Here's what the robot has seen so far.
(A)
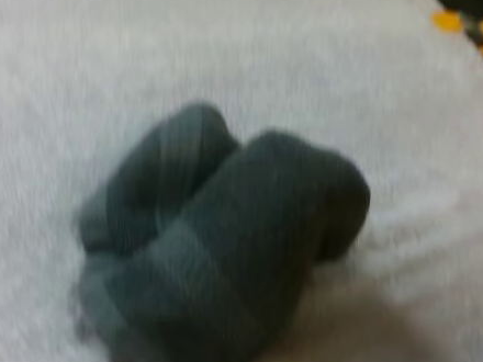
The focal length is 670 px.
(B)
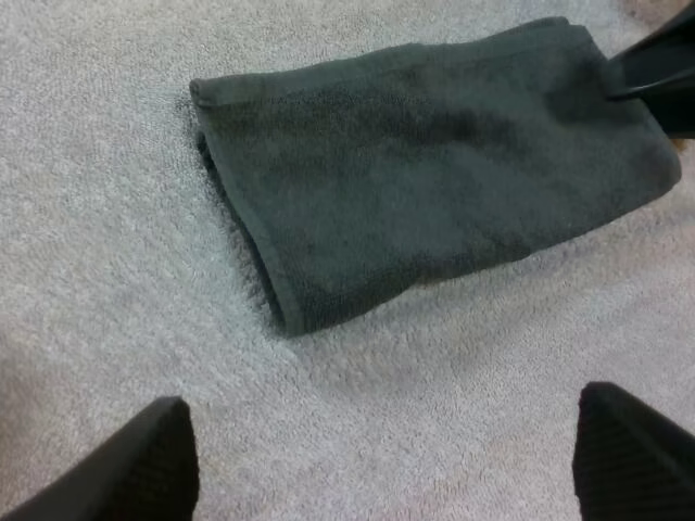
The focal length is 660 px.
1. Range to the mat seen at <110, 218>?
About 31.7 centimetres.
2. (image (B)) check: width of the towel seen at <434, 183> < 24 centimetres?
Yes.
